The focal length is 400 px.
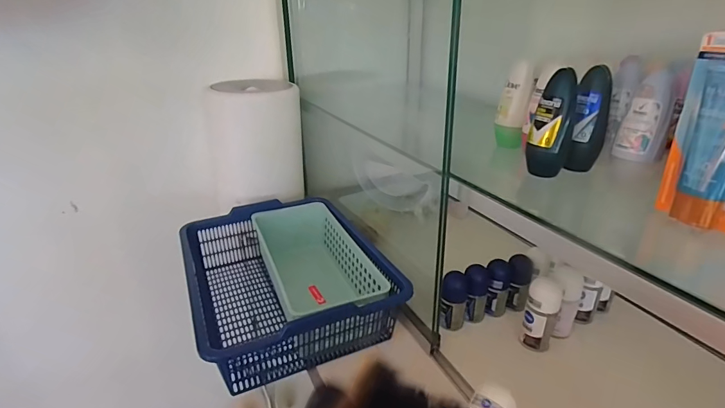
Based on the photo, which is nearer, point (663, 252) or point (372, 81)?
point (663, 252)

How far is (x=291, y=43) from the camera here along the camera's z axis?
78.6cm

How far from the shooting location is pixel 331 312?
0.48 m

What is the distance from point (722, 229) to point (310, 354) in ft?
1.40

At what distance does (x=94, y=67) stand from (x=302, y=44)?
0.44 m

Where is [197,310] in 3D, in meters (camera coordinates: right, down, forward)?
(-0.206, 0.133, 0.496)

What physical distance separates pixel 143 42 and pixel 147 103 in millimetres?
165

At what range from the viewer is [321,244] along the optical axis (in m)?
0.74

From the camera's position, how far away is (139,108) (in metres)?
1.00

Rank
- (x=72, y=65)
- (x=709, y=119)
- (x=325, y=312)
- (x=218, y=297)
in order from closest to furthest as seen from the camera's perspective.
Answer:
1. (x=709, y=119)
2. (x=325, y=312)
3. (x=218, y=297)
4. (x=72, y=65)

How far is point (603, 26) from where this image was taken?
0.69 m

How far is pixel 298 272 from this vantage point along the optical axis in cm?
72.7

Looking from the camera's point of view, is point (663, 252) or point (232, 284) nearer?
point (663, 252)

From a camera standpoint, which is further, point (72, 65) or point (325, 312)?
point (72, 65)

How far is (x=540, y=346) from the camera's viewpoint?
0.54 metres

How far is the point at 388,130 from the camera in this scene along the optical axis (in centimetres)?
100.2

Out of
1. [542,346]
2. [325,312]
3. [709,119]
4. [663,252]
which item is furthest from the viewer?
[542,346]

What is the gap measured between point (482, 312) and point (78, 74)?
0.86m

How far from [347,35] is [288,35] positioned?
13.2 cm

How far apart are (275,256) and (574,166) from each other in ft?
1.61

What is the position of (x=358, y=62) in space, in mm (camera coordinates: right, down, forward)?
(-10, -318, 893)

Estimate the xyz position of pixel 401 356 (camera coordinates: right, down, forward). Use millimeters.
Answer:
(51, 200, 534)

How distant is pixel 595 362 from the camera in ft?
1.79
